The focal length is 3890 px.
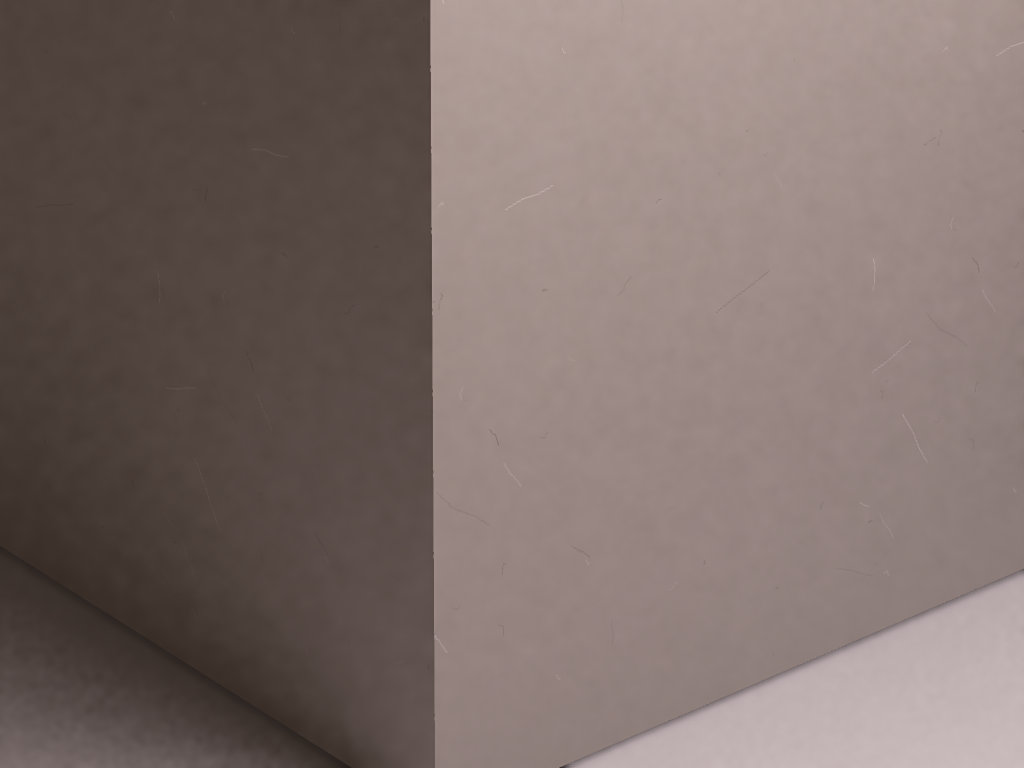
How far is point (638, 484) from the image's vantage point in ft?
2.631

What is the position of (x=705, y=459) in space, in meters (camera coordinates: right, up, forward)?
(0.040, -0.016, 0.813)

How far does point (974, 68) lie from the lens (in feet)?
2.718

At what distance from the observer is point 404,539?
77.6 centimetres

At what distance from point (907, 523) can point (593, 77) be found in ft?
0.520

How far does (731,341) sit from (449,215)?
0.089 meters

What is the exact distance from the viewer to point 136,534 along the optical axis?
85.7 cm

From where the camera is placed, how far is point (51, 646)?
2.834ft

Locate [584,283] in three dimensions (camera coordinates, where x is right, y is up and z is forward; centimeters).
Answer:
(1.4, 2.0, 77.2)

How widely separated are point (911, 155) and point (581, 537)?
11.0cm

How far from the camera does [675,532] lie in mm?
814

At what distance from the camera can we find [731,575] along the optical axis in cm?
83.0

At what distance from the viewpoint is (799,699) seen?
84.3 centimetres

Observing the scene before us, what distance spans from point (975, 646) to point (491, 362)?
0.161 metres

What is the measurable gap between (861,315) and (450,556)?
0.115m

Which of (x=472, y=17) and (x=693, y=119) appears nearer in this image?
(x=472, y=17)

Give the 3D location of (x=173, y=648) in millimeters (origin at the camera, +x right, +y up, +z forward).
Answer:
(-75, -58, 858)

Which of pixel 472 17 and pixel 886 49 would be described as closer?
pixel 472 17

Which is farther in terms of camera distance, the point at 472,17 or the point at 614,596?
the point at 614,596

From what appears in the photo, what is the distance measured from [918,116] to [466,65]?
130 millimetres

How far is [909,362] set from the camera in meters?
0.846
